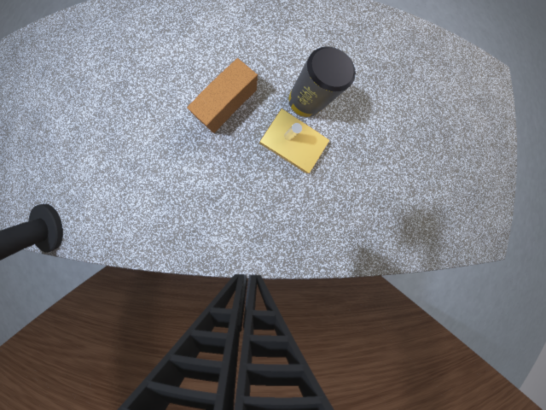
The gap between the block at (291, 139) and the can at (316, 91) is 1.0 centimetres.
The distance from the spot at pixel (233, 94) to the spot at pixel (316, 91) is 10.2 centimetres.
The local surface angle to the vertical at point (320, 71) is 90 degrees.
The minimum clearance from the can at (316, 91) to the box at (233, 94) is 4.9 centimetres.
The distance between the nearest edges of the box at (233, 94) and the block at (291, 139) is 4.8 centimetres.
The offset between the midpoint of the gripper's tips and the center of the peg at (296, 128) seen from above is 10.6 centimetres.
